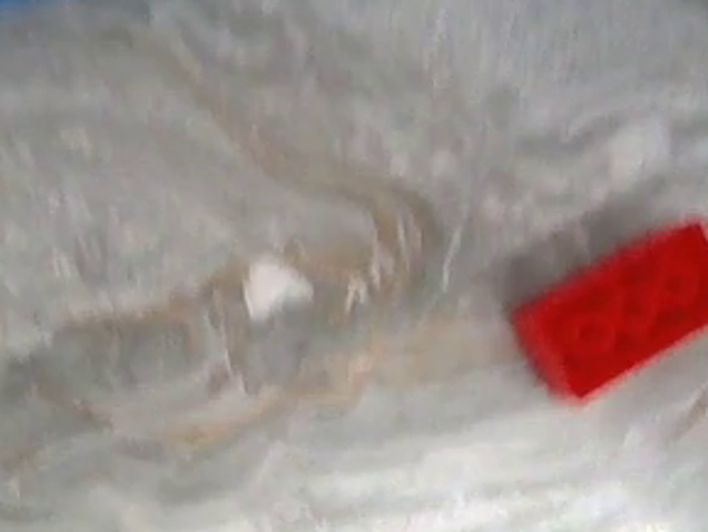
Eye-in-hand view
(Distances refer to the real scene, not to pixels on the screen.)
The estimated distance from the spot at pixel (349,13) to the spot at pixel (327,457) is 0.141 m.
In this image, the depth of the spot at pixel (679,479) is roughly 0.338 m.
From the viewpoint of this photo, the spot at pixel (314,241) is 0.306 m away.
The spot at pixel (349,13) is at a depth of 0.313 m.
